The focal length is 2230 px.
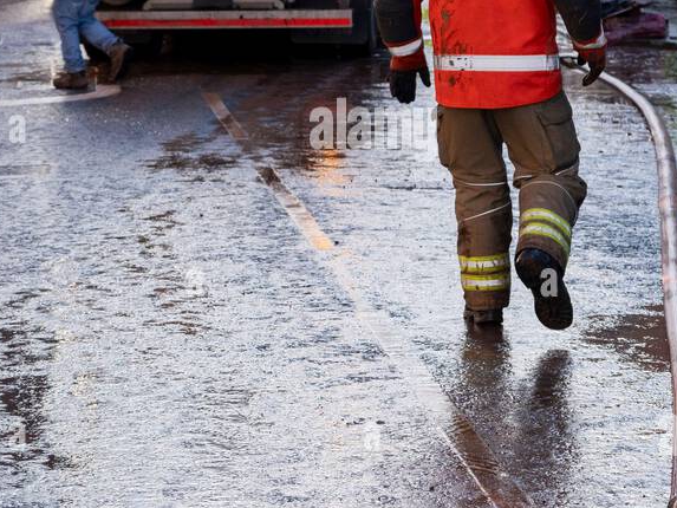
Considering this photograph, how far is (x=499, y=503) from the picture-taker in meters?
6.16

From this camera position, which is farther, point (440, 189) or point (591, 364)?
point (440, 189)

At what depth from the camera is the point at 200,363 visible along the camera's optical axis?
791 centimetres

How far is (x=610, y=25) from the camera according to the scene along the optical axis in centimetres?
1982

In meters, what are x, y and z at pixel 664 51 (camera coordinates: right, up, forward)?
(2.85, 1.77, 19.44)

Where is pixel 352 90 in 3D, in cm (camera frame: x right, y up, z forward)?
(10, 121, 1642)

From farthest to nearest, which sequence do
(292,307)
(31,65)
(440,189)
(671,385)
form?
(31,65) > (440,189) > (292,307) > (671,385)

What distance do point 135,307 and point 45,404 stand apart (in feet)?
5.11

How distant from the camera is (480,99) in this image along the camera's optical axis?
8.31 metres

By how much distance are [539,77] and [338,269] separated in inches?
64.4

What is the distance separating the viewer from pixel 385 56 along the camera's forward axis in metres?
18.8

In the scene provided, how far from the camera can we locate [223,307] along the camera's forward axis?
885cm

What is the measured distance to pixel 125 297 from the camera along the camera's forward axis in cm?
909

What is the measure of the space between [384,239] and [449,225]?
473 mm

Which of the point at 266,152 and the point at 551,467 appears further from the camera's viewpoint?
the point at 266,152

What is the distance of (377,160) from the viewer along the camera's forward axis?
1285 centimetres

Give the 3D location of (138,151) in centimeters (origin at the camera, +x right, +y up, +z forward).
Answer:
(-119, 61, 1331)

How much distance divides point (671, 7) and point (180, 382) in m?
16.8

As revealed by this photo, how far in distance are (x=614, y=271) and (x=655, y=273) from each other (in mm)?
173

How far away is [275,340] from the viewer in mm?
8237

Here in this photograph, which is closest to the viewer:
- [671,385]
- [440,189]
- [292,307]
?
[671,385]

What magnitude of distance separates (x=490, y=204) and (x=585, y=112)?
6.61 m

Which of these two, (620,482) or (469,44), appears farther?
(469,44)
